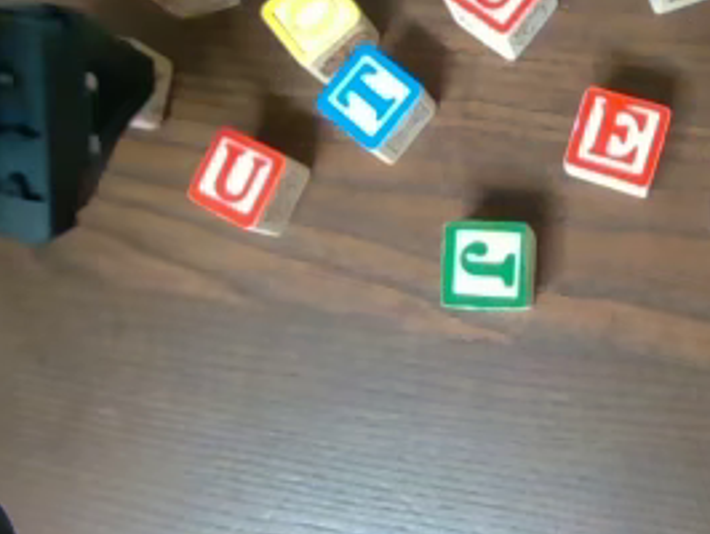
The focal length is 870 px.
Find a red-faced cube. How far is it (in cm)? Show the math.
Location: (620, 126)
Edges: (603, 186), (630, 96)
Span in the image = √((630 - 603)² + (186 - 96)²) = 94 px
Actual span ≈ 3.2 cm
Depth = focal length · actual span / span in the image = 870 · 3.2 / 94 = 29.6 cm
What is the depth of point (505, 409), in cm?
32.6
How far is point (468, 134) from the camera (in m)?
0.34
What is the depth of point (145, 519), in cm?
35.0
